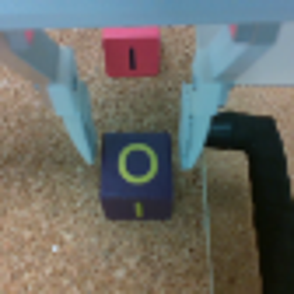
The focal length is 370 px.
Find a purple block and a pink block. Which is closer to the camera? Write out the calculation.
Purple block: pixel (138, 183), depth ≈ 16.8 cm
Pink block: pixel (134, 50), depth ≈ 22.5 cm
Depths: 16.8 < 22.5
Closer to the camera: purple block
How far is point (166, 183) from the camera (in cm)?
16.8
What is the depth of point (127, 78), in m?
0.245
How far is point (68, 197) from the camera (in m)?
0.204
